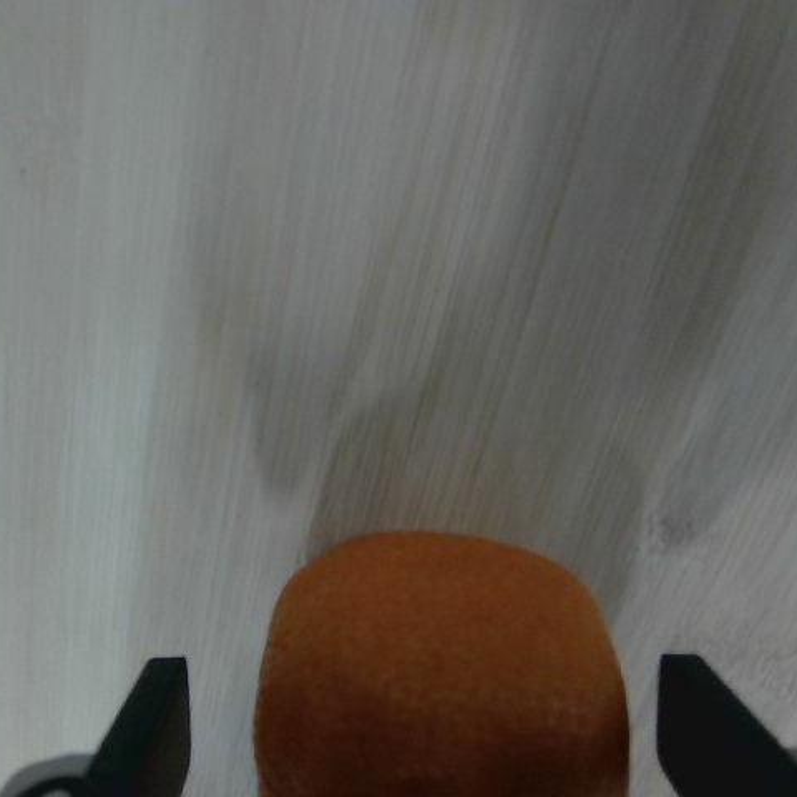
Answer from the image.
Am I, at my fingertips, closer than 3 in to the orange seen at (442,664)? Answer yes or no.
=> Yes
